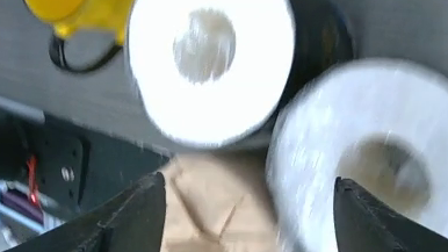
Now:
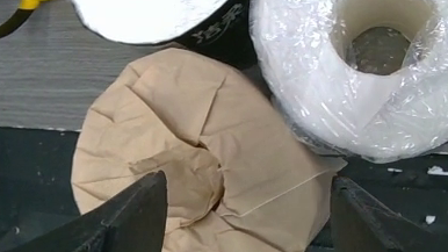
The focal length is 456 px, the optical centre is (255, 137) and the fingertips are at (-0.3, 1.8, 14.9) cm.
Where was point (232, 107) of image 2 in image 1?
[245, 222]
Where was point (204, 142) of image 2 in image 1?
[222, 241]
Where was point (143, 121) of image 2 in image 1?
[178, 212]
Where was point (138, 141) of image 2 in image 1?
[172, 227]
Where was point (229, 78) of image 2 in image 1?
[245, 198]
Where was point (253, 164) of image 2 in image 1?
out of view
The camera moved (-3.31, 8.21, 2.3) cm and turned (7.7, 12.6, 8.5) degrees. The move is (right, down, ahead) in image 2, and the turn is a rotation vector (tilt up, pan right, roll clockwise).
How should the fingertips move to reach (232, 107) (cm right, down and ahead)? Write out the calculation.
Same point in image 1: (245, 222)
Lens distortion: small
Corrected for the turn = (245, 222) rotated by (-7.7, -12.6, -8.5) degrees = (159, 299)
Disparity in y = 299 - 107 = 192 px
Pixels from centre = 299 - 137 = 162 px
Depth = (focal length · move down - pixels from centre · move ahead) / disparity = (456 · 8.21 - 162 · 2.3) / 192 = (3743.76 - 372.6) / 192 = 3371.16 / 192 = 17.6 cm
Right of the camera = (x - centre x) · depth / focal length = (232 - 255) · 17.6 / 456 = -0.9 cm
Down from the camera = (y - centre y) · depth / focal length = (107 - 137) · 17.6 / 456 = -1.2 cm
Offset = (right, down, depth) - fingertips = (-0.9, -1.2, 17.6) - (-0.3, 1.8, 14.9) = (-0.6, -3.0, 2.7) cm
Between the fingers? no
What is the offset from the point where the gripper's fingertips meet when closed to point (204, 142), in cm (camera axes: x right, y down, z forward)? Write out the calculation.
Same point in image 1: (222, 241)
Lens distortion: small
Corrected for the turn = (222, 241) rotated by (-7.7, -12.6, -8.5) degrees = (137, 325)
Disparity in y = 325 - 142 = 183 px
Pixels from centre = 325 - 137 = 188 px
Depth = (focal length · move down - pixels from centre · move ahead) / disparity = (456 · 8.21 - 188 · 2.3) / 183 = (3743.76 - 432.4) / 183 = 3311.36 / 183 = 18.1 cm
Right of the camera = (x - centre x) · depth / focal length = (204 - 255) · 18.1 / 456 = -2.0 cm
Down from the camera = (y - centre y) · depth / focal length = (142 - 137) · 18.1 / 456 = 0.2 cm
Offset = (right, down, depth) - fingertips = (-2.0, 0.2, 18.1) - (-0.3, 1.8, 14.9) = (-1.7, -1.6, 3.2) cm
Between the fingers? no
